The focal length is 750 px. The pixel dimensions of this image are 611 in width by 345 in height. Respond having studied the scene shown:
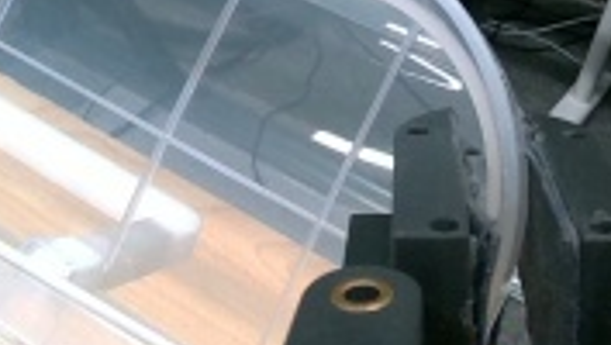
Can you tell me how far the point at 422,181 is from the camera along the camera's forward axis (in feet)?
0.291

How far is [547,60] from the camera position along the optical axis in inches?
66.45

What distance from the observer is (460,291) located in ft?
0.258

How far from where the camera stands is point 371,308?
2.70 inches

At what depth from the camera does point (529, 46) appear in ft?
5.681

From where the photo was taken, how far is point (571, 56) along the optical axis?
1.706 m

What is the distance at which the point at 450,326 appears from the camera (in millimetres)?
79
